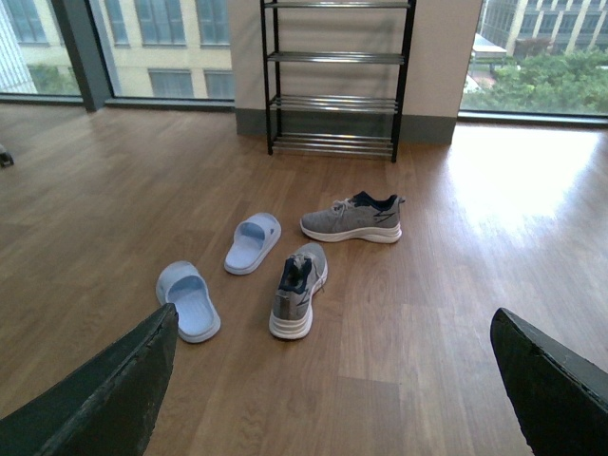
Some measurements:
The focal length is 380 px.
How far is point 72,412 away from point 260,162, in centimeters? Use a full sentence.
The real-world distance between point 72,412 and point 260,162 is approximately 142.2 centimeters.
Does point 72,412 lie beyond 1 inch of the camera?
yes
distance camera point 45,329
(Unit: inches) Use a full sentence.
Along the camera's viewing axis, point 45,329 is 29.7 inches out.
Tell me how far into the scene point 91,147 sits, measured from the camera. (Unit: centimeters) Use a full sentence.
Along the camera's viewing axis, point 91,147 is 155.3 centimeters out.
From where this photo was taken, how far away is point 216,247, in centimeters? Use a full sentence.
From where the picture was taken, point 216,247 is about 98.7 centimeters away.
